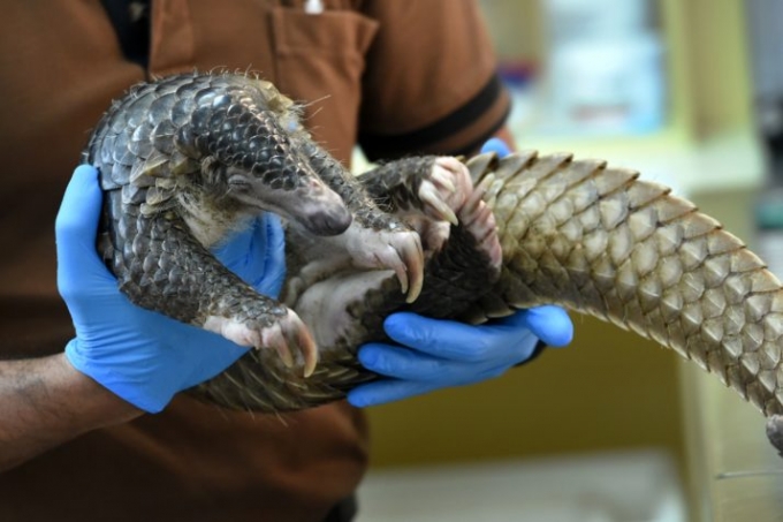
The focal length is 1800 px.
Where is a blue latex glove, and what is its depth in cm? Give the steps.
Position in the image: (454, 346)
Opposite edges: (348, 394), (557, 307)
Size in pixels = sqrt((557 - 348)**2 + (394 - 307)**2) = 226 px
Physical size ~ 17.0 cm
Depth = focal length * physical size / size in pixels = 1800 * 17.0 / 226 = 135.4 cm
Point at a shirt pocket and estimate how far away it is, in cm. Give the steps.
Position in the image: (324, 68)
Opposite edges: (311, 14), (343, 159)
Size in pixels = sqrt((343 - 311)**2 + (159 - 14)**2) = 148 px
Physical size ~ 12.2 cm
Depth = focal length * physical size / size in pixels = 1800 * 12.2 / 148 = 148.4 cm
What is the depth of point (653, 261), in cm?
123.2
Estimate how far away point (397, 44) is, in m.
1.559
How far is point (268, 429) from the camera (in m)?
1.482
